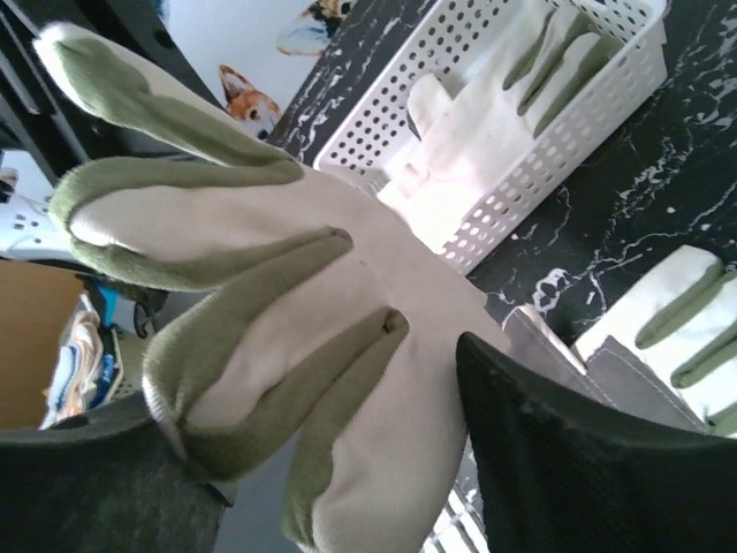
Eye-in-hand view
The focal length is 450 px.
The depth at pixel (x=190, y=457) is 0.083 m.
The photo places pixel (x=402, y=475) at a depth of 0.111 m.
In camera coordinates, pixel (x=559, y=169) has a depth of 0.388 m.
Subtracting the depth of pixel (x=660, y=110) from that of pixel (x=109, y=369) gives 0.384 m.
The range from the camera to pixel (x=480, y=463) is 0.118 m.
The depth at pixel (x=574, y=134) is 0.359 m.
